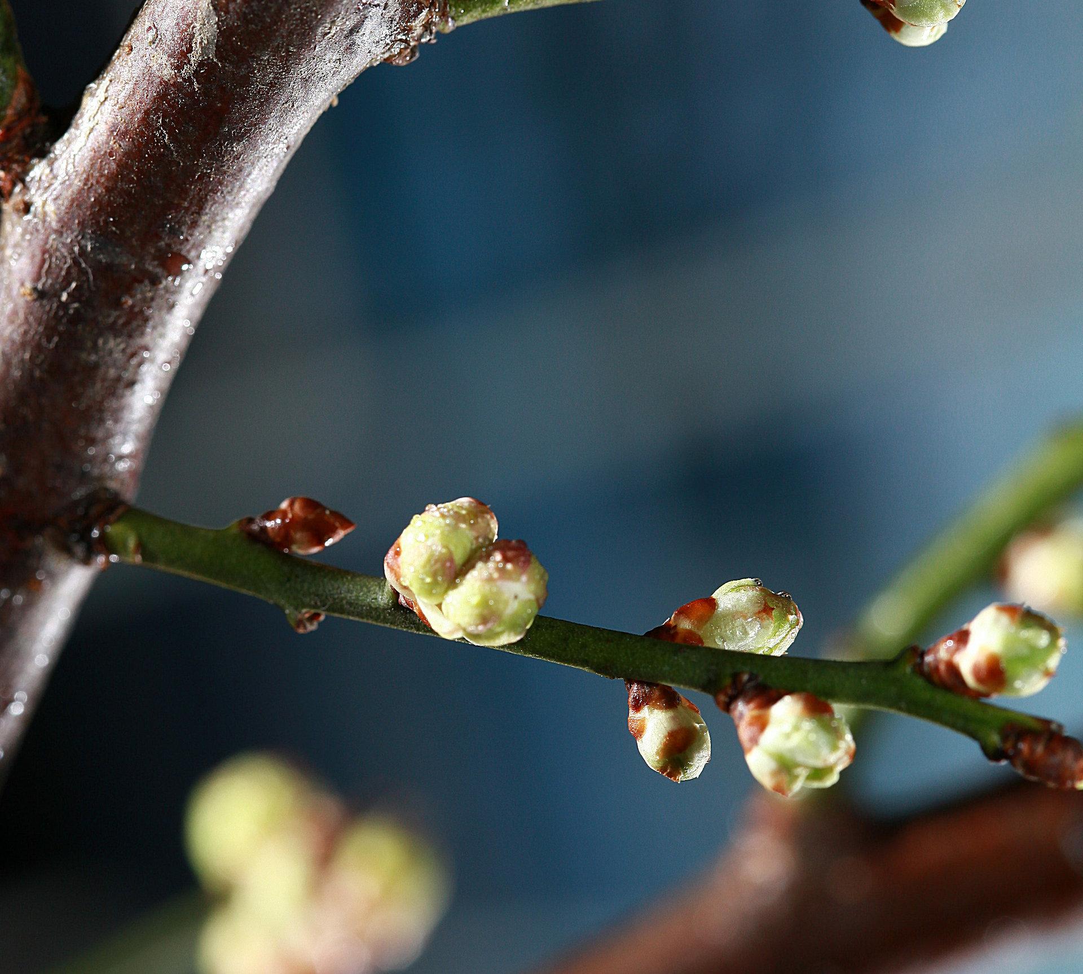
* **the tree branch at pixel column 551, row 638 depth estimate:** 75 millimeters
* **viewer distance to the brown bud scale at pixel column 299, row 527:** 82 millimeters
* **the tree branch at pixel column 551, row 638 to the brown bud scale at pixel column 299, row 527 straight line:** 15 millimeters
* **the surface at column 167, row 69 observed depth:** 77 millimeters
